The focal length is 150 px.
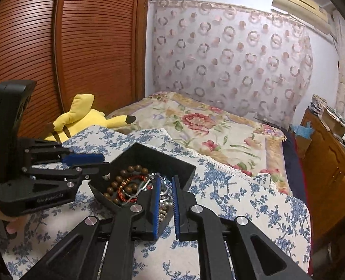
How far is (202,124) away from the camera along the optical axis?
1.063 meters

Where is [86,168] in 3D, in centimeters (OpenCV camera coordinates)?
(-9.7, 3.2, 14.3)

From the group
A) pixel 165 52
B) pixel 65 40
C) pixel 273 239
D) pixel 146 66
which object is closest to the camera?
pixel 273 239

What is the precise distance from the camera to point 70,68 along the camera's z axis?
636 millimetres

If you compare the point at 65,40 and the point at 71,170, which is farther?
the point at 65,40

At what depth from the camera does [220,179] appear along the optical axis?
28.8 centimetres

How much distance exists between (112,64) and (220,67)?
1379 millimetres

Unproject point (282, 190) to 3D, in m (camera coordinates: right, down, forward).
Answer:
(0.576, 0.254, 0.566)

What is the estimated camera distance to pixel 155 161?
270 millimetres

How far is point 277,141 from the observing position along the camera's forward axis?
37.09 inches

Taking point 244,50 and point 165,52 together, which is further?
point 165,52

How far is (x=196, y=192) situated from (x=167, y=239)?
0.106m

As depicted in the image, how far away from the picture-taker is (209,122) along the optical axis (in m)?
1.109

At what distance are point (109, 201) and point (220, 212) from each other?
0.182m

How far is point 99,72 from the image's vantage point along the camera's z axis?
86.3 cm

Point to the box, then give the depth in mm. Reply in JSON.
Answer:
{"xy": [167, 159], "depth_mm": 258}

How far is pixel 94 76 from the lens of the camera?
0.836 m

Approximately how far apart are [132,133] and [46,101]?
58.2 centimetres

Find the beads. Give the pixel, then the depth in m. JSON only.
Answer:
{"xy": [119, 181], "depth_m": 0.245}
